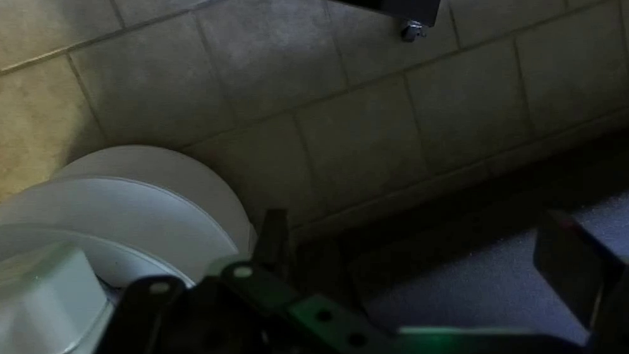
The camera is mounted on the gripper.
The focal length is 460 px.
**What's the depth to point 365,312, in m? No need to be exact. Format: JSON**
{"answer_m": 0.87}

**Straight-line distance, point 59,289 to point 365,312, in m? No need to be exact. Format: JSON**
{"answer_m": 0.67}

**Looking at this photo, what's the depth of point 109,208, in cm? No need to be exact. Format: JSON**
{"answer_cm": 80}

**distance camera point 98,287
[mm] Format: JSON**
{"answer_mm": 319}

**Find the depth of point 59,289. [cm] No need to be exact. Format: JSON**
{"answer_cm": 28}

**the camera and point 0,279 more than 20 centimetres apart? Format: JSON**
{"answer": true}

